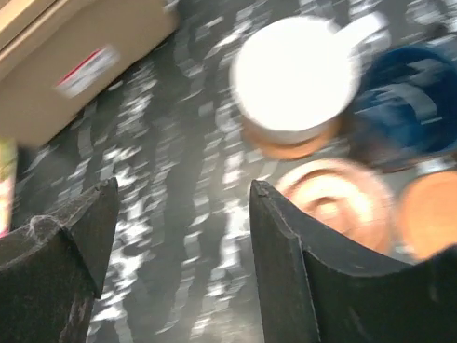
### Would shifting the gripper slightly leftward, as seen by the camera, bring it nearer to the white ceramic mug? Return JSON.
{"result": "no"}

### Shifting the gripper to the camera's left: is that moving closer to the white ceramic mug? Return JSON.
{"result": "no"}

